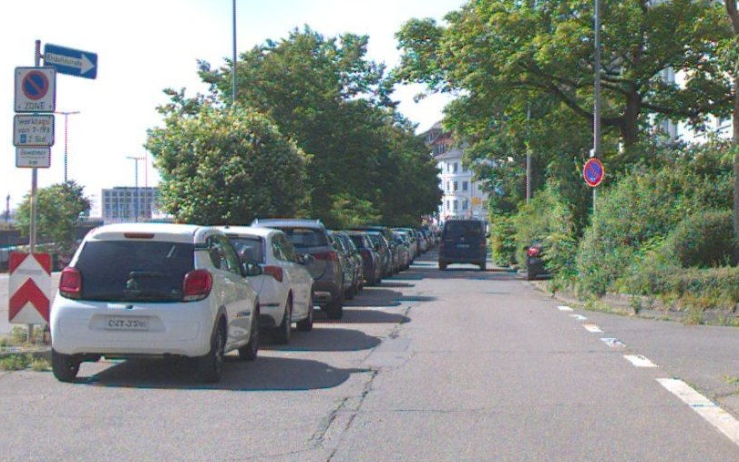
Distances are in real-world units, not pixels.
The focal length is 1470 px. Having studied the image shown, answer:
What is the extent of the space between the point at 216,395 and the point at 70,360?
178 cm

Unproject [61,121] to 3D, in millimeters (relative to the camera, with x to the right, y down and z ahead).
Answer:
(-3415, -1167, 16791)

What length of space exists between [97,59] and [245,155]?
15777mm

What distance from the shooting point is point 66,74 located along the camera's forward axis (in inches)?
671

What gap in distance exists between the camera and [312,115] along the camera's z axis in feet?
163

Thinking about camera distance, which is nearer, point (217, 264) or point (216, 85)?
point (217, 264)

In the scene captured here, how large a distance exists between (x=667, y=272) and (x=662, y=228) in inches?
119

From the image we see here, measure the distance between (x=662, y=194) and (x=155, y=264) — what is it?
18224 mm

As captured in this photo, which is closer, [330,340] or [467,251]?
[330,340]

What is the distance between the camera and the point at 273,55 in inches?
1994

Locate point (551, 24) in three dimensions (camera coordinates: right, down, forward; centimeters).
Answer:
(476, -515, 3817)

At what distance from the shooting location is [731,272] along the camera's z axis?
25.1m

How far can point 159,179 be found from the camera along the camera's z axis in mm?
35227

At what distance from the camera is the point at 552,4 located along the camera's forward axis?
35.5 meters

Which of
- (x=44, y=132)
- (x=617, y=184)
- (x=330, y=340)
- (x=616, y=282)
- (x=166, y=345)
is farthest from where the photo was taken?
(x=617, y=184)

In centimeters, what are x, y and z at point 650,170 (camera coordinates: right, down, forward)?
(639, -131, 3316)

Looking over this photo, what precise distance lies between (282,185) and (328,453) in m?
23.4

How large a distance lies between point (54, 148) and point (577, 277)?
661 inches

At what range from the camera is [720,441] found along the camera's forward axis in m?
10.6

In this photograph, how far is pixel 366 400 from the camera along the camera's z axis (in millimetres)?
13291

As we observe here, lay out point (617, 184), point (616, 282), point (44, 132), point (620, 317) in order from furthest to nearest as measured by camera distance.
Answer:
point (617, 184) > point (616, 282) > point (620, 317) > point (44, 132)

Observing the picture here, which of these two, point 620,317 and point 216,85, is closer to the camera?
point 620,317

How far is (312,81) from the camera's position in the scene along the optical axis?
50791 mm
